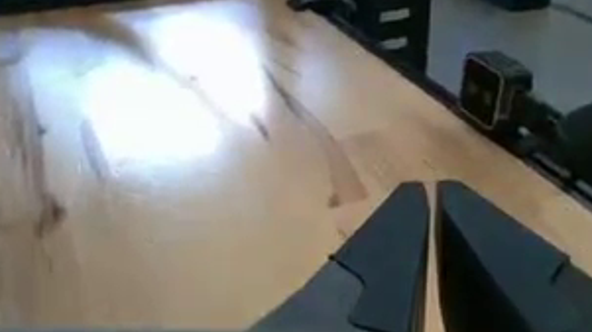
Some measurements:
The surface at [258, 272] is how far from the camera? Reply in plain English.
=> Depth: 336 mm.
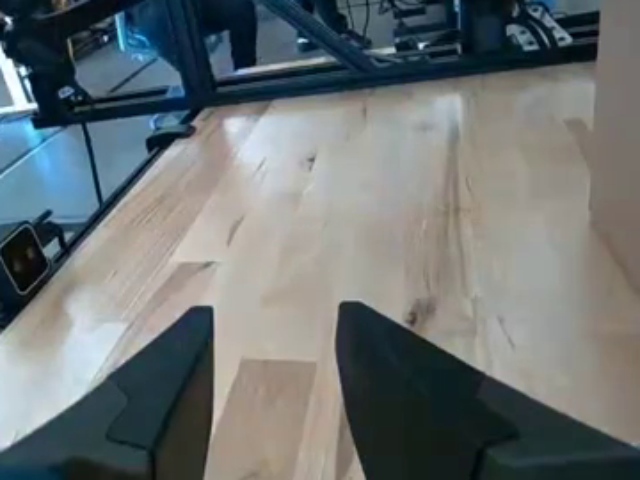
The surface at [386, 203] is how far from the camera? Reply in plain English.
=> Depth: 459 mm.
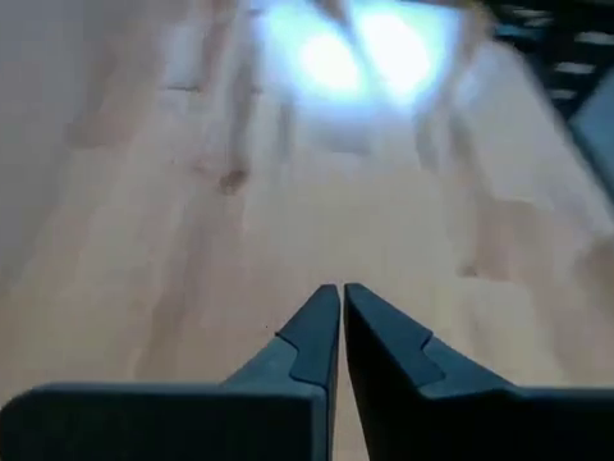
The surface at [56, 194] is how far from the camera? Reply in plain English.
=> Depth: 249 mm.
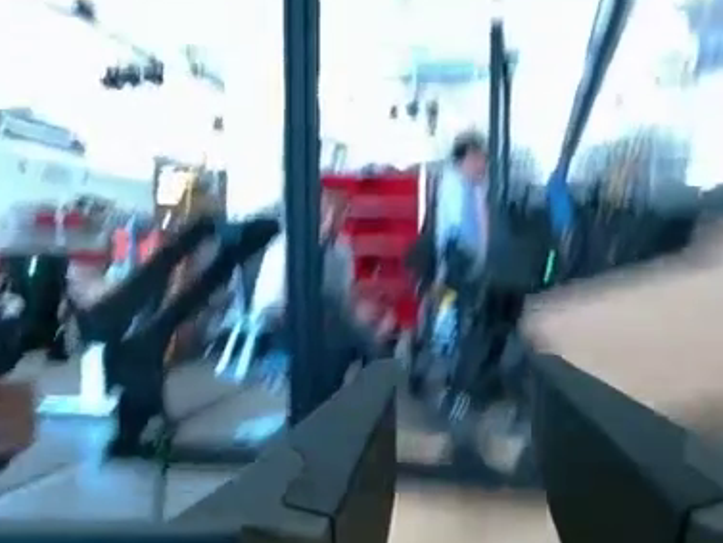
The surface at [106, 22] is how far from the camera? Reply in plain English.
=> Depth: 4094 mm.
